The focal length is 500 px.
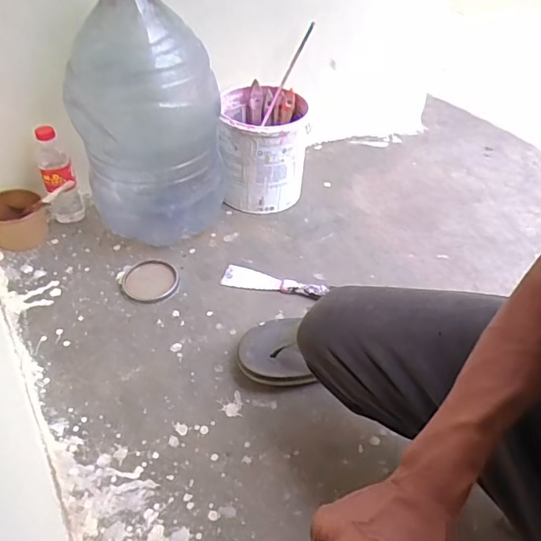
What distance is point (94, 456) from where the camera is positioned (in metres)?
0.640

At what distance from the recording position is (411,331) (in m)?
0.502

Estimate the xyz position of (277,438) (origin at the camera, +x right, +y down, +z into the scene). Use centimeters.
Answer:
(0.9, 22.6, 67.0)

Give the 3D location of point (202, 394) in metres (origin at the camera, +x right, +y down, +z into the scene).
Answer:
(-0.098, 0.177, 0.717)

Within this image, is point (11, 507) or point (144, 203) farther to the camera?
point (144, 203)

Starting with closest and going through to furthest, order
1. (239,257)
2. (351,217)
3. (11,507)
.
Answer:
(11,507), (239,257), (351,217)

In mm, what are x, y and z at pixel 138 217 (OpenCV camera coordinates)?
(-234, -93, 882)

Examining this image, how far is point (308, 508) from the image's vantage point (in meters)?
0.603

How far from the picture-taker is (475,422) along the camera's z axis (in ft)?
1.132

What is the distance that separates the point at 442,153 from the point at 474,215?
22.5cm

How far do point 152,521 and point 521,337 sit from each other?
1.513 feet

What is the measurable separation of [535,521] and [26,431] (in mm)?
587

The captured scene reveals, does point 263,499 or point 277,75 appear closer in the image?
point 263,499

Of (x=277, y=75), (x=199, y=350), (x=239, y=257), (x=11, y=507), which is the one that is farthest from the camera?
(x=277, y=75)

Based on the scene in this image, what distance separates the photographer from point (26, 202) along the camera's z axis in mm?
911

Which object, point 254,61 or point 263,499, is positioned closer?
point 263,499

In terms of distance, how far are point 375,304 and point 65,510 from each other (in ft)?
1.427

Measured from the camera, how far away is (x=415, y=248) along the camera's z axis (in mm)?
945

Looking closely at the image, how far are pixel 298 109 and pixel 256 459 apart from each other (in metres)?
0.647

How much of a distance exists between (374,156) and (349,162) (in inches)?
2.67

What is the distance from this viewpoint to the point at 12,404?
67.2cm

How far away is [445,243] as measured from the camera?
0.959 metres

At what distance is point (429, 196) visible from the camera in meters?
1.071
